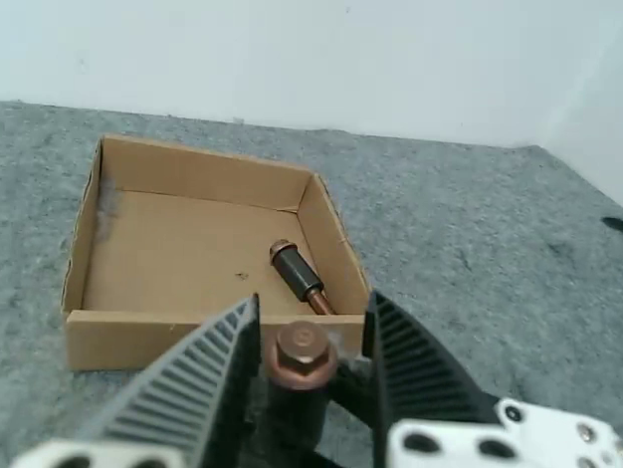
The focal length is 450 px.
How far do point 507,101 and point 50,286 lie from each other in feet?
2.135

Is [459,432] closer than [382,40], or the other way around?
[459,432]

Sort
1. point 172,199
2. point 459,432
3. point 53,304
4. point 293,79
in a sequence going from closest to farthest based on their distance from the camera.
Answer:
point 459,432
point 53,304
point 172,199
point 293,79

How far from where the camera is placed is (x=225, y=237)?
1.197ft

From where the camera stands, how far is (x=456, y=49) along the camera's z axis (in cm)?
58.5

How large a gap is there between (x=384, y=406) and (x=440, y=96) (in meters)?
0.611

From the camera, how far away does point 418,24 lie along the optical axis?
0.541 meters

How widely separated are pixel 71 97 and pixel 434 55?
0.429 m

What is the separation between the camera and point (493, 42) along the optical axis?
1.960 ft

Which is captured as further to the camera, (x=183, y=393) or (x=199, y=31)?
(x=199, y=31)

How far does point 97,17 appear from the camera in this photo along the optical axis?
0.416 metres

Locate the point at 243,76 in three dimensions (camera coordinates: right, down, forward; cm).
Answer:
(-7.7, -17.7, 50.6)

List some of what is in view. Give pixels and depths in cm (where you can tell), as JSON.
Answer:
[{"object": "white wall", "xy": [342, 55], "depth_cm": 53.3}, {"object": "copper bolt", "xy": [301, 354]}]

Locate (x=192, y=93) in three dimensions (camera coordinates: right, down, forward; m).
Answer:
(-0.132, -0.156, 0.498)

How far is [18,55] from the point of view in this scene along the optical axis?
414 millimetres

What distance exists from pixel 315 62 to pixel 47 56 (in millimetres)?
277

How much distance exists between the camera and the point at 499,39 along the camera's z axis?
0.598m

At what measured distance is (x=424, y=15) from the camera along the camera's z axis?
1.749 feet
